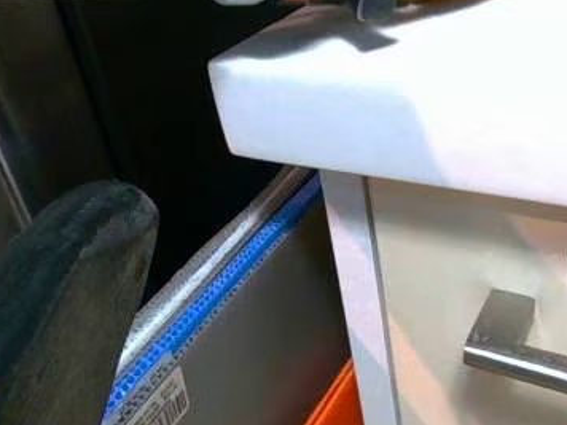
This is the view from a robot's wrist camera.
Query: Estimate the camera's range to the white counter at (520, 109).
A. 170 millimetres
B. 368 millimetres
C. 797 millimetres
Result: A. 170 millimetres
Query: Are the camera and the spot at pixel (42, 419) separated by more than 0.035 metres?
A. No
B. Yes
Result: B. Yes
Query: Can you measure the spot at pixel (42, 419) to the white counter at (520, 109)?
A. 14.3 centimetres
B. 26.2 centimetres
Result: A. 14.3 centimetres
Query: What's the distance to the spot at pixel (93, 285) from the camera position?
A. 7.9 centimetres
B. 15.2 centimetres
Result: A. 7.9 centimetres
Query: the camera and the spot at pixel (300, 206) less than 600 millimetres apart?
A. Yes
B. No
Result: A. Yes
